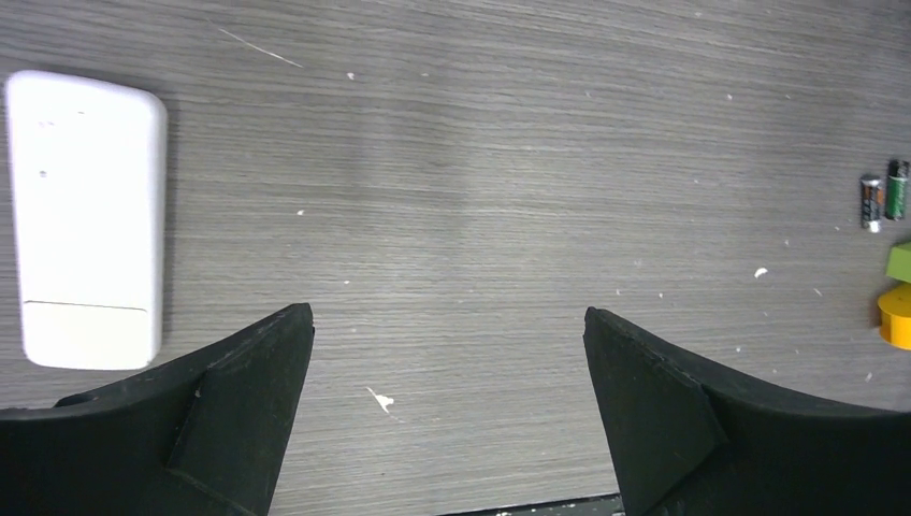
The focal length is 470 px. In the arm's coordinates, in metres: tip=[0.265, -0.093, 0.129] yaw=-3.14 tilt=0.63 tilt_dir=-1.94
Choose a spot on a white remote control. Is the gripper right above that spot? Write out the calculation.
White remote control: pixel (86, 124)
Going straight down, the gripper lands at: (394, 234)
Gap right in the picture ≈ -0.129 m
Gap up in the picture ≈ 0.059 m
Picture right, in the arm's axes = (cos(yaw), sin(yaw)) = (cos(-3.14), sin(-3.14)) = (-1.000, -0.002)
Picture up, in the arm's axes = (-sin(yaw), cos(yaw)) = (0.002, -1.000)
Move = gap right × picture right + gap up × picture up = -0.129 × (-1.000, -0.002) + 0.059 × (0.002, -1.000) = (0.129, -0.059) m
New position = tip + move = (0.265, -0.093) + (0.129, -0.059) = (0.394, -0.152) m
Distance to move = √(0.129² + (-0.059)²) = 0.142 m
Lined up (within 0.02 m)? 0.142 ≥ 0.02, so no
